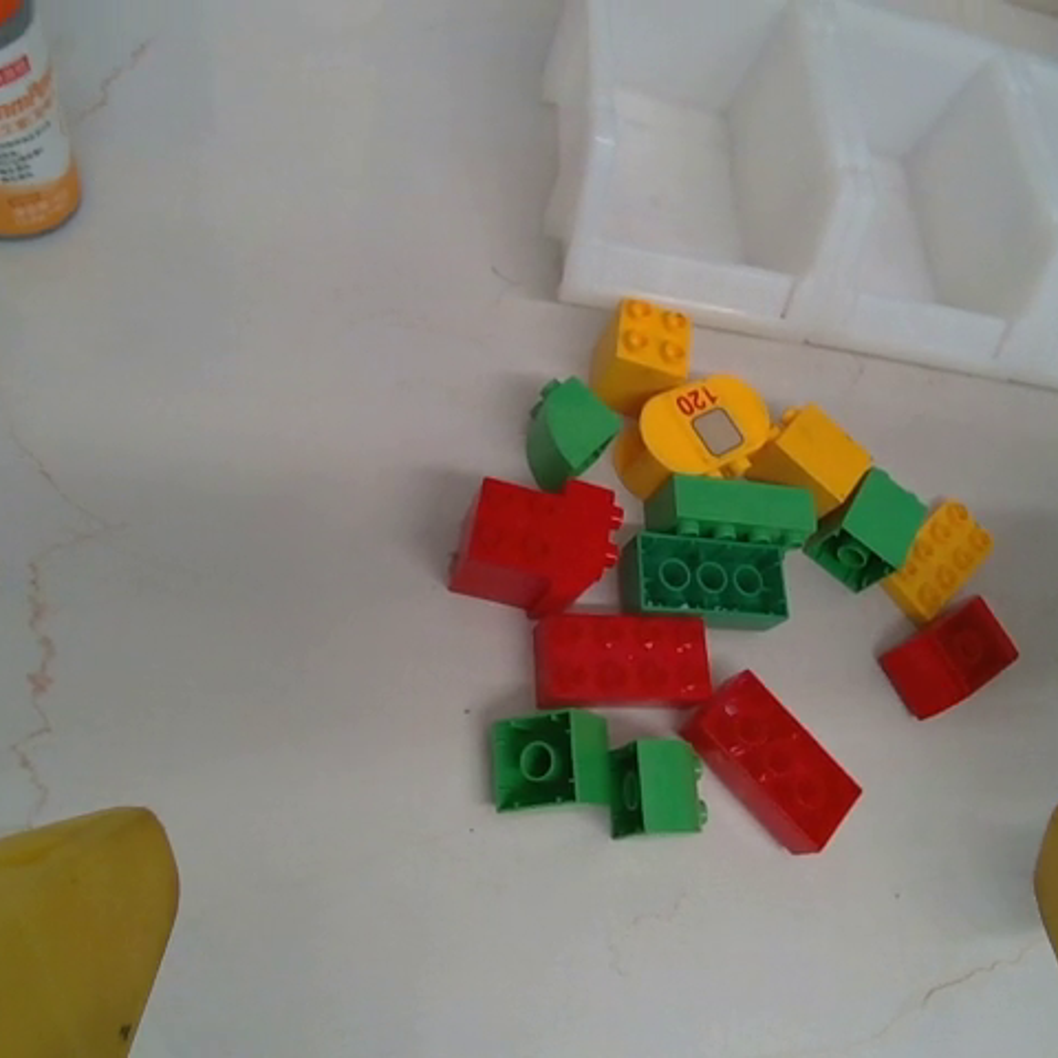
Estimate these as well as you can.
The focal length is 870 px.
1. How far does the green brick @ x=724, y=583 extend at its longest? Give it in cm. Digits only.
6.8
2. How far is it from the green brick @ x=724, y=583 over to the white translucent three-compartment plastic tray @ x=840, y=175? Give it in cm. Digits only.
18.7
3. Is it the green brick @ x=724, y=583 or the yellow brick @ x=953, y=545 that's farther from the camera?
yellow brick
